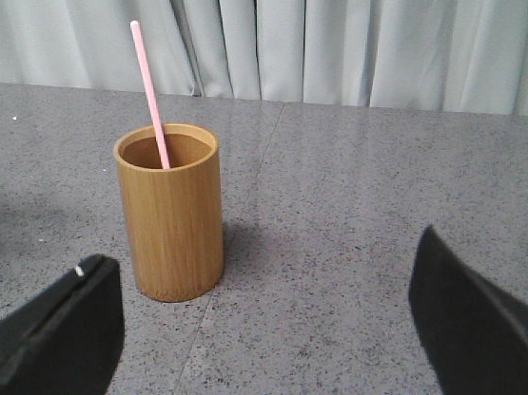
Relative to the jaws, the side-to-side position of the pale pink chopstick @ (163, 156) is 80 mm to the left.
Horizontally, the cup @ (171, 205) is offset from the gripper to the left.
The cup @ (171, 205) lies ahead of the gripper tips, along the gripper axis, by 216 mm.
Along the tool axis, the pale pink chopstick @ (163, 156) sits beyond the tool tip by 263 mm.
